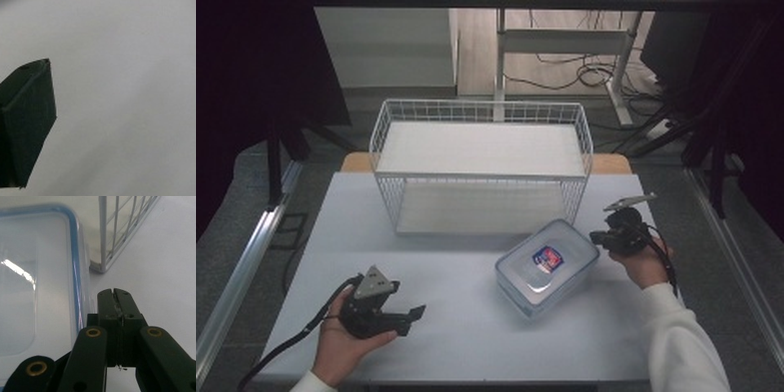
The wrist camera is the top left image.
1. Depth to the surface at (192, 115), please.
0.164 metres
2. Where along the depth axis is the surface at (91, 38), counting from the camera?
0.190 metres
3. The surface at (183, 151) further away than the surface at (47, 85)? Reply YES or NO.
YES
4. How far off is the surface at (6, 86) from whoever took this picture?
0.089 metres
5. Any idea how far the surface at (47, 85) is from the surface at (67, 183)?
0.067 metres
